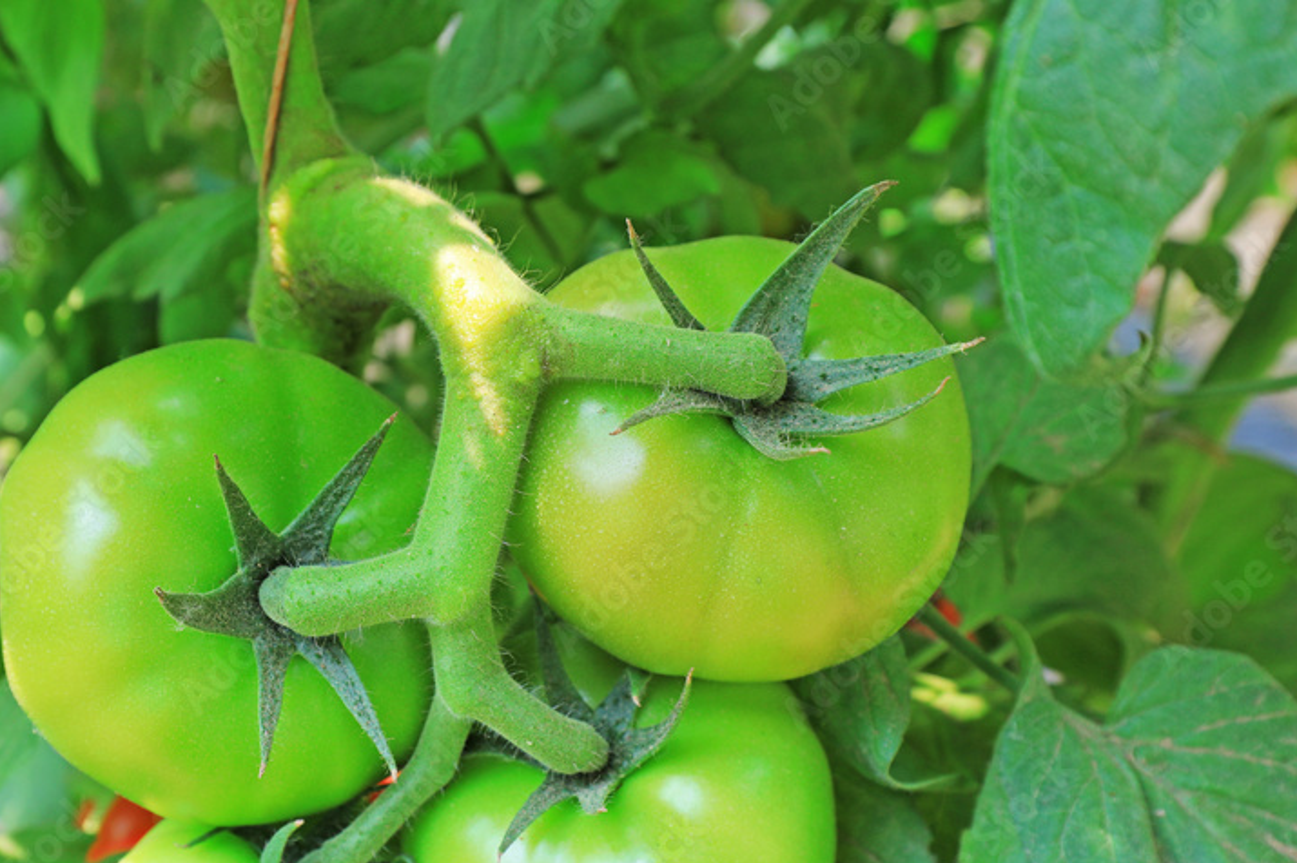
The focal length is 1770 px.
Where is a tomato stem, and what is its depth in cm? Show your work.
Pixel: (485, 385)
Endpoints: (303, 8), (557, 769)
Size in the image = sqrt((557 - 303)**2 + (769 - 8)**2) = 802 px
Actual size ~ 11.4 cm
Depth = focal length * actual size / size in the image = 1770 * 11.4 / 802 = 25.2 cm
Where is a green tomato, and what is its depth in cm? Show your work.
Pixel: (178, 537)
Endpoints: (189, 345), (207, 820)
Size in the image = sqrt((207 - 189)**2 + (820 - 345)**2) = 475 px
Actual size ~ 7.3 cm
Depth = focal length * actual size / size in the image = 1770 * 7.3 / 475 = 27.2 cm
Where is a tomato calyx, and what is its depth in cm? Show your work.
Pixel: (786, 334)
Endpoints: (615, 432), (891, 182)
Size in the image = sqrt((891 - 615)**2 + (432 - 182)**2) = 372 px
Actual size ~ 5.1 cm
Depth = focal length * actual size / size in the image = 1770 * 5.1 / 372 = 24.3 cm
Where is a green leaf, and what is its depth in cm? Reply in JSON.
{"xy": [1118, 858], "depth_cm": 27.7}
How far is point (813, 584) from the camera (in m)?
0.25
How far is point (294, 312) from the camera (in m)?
0.30
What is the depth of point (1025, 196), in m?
0.22
